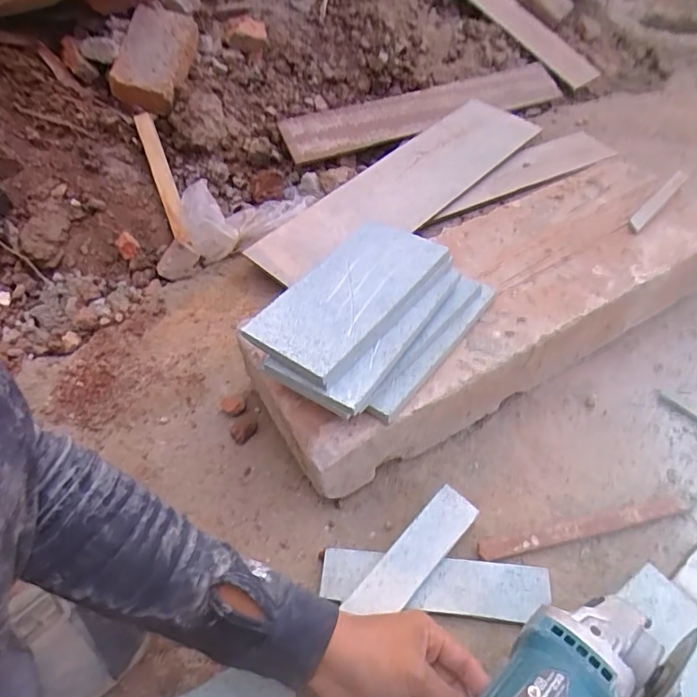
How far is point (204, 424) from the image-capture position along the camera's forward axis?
1.937 feet

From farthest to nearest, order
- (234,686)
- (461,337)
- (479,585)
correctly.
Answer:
(461,337), (479,585), (234,686)

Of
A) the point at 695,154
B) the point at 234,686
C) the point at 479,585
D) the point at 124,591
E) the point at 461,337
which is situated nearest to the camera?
the point at 124,591

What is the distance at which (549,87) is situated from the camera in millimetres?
1012

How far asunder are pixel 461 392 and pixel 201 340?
377 mm

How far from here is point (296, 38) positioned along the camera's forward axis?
1.013m

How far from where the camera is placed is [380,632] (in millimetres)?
365

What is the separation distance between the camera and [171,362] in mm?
658

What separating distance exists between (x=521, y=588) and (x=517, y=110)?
0.912 m

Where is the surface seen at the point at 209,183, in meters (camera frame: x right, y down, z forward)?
(-0.239, -0.283, 0.861)

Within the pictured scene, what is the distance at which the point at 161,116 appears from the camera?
0.844 meters

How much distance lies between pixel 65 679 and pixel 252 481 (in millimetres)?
220

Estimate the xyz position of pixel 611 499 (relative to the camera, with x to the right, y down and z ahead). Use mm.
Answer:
(262, 150, 500)

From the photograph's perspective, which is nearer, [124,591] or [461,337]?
[124,591]

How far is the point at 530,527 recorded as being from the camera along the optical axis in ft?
1.577

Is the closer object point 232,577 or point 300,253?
point 232,577

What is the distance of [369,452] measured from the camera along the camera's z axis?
47.3cm

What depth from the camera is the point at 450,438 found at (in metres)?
0.554

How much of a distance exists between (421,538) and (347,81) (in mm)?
905

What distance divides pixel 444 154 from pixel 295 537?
0.677 meters

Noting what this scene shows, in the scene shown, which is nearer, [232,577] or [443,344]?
[232,577]

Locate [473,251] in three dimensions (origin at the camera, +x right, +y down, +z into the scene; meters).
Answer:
(0.149, -0.116, 0.599)
